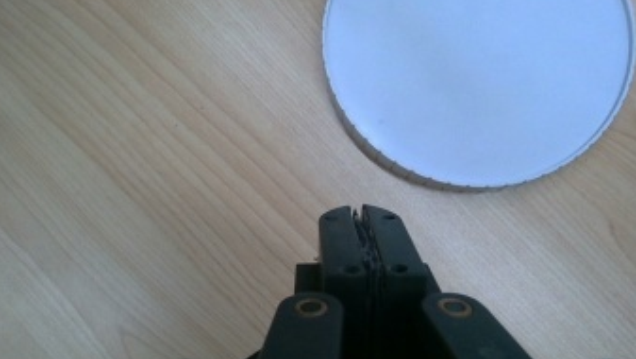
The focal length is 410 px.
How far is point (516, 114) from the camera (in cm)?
21.9
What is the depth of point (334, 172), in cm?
23.4
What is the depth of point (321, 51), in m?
0.241
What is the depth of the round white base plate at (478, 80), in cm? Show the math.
Real size ≈ 15.8 cm
Edge pixels: (331, 90), (627, 90)
Size in pixels = 627 - 331 = 296 px
Distance = focal length * real size / size in pixels = 410 * 15.8 / 296 = 21.9 cm
